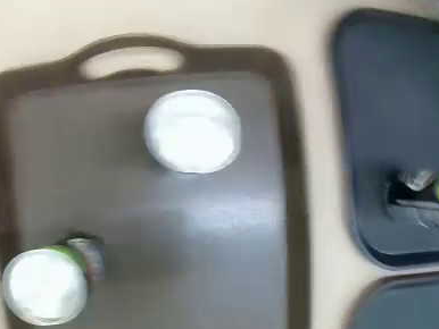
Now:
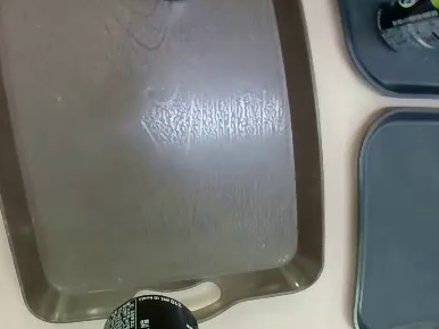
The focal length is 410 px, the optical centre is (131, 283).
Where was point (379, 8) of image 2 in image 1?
[387, 180]
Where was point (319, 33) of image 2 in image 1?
[325, 210]
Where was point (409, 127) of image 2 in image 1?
[403, 295]
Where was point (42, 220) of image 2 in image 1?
out of view
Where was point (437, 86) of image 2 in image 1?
[436, 251]
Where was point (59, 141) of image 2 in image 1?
hidden
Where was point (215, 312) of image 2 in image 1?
out of view
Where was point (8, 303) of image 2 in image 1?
out of view
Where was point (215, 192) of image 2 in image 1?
out of view
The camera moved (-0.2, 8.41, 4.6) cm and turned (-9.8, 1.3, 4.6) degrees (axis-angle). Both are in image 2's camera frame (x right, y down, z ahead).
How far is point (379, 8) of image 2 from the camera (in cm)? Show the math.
Same point in image 1: (387, 180)
Lens distortion: too large to triangulate
Depth ≈ 28.1 cm
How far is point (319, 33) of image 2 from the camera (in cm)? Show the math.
Same point in image 1: (325, 210)
Lens distortion: too large to triangulate
Depth ≈ 30.0 cm
